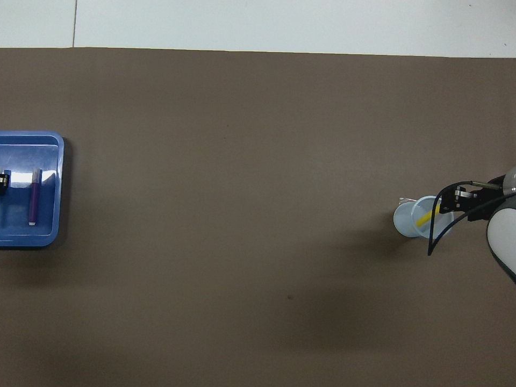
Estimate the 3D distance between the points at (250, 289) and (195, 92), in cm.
50.1
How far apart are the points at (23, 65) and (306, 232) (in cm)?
81.7
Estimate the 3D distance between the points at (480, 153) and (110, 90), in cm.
92.6
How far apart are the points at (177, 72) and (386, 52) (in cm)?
53.5
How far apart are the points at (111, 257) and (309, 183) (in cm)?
50.1
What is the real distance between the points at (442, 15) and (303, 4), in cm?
36.2
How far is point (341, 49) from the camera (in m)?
0.94
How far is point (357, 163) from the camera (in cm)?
89.9
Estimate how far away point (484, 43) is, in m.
0.94
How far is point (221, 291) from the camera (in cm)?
85.2
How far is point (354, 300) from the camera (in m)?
0.85
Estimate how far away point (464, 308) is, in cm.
85.2
